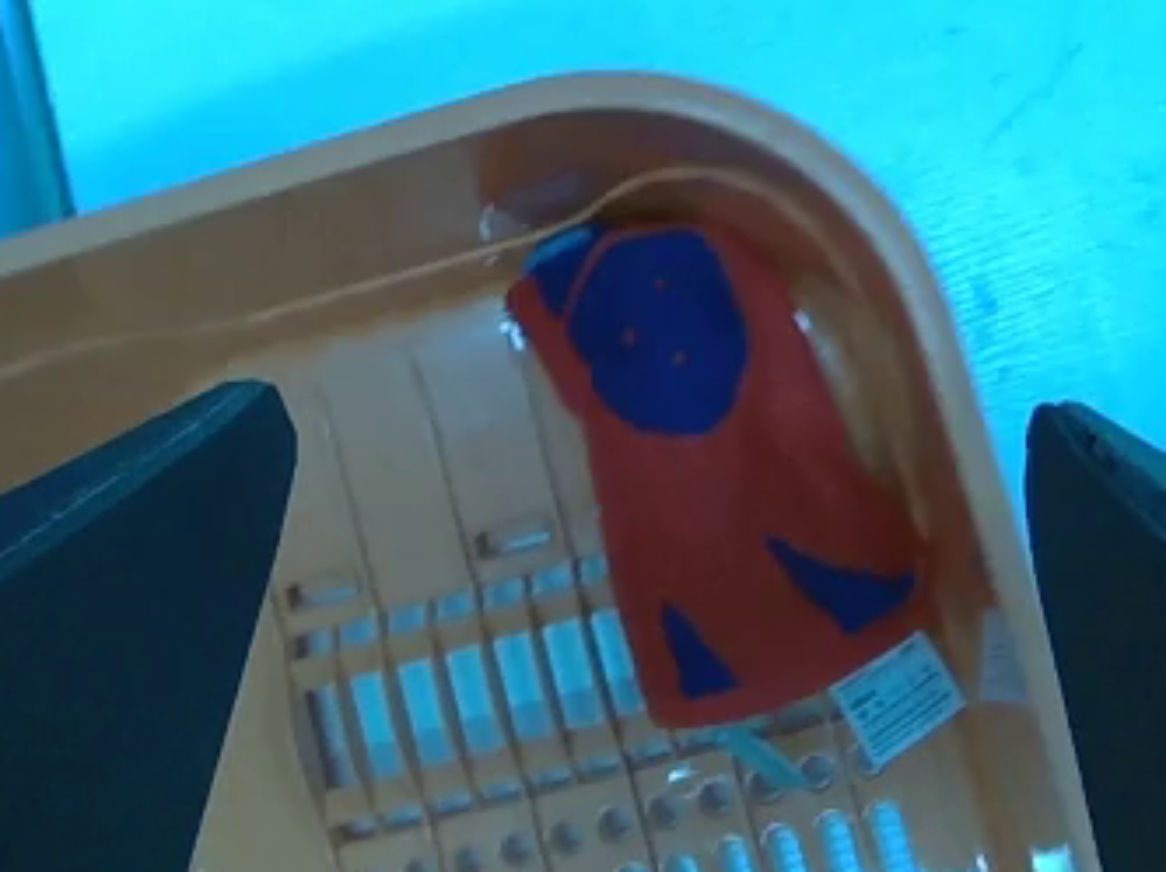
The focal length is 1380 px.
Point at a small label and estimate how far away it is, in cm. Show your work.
Pixel: (901, 691)
Opposite edges: (854, 728), (945, 669)
Apparent size = sqrt((945 - 854)^2 + (728 - 669)^2) = 108 px
True size: about 2.9 cm
Depth = focal length * true size / apparent size = 1380 * 2.9 / 108 = 37.1 cm
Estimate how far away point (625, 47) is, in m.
0.458
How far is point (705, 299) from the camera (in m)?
0.364
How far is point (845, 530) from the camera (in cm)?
36.3
